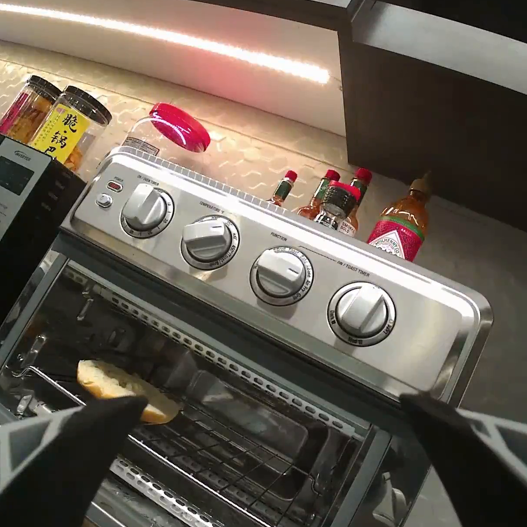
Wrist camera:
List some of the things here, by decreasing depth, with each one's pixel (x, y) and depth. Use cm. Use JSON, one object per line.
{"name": "red plastic lid", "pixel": [176, 124], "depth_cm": 72.9}
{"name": "jar with yellow label", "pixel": [68, 132], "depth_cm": 69.1}
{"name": "sauce bottle", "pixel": [400, 230], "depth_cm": 53.4}
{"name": "bread slice", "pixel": [103, 379], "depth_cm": 39.6}

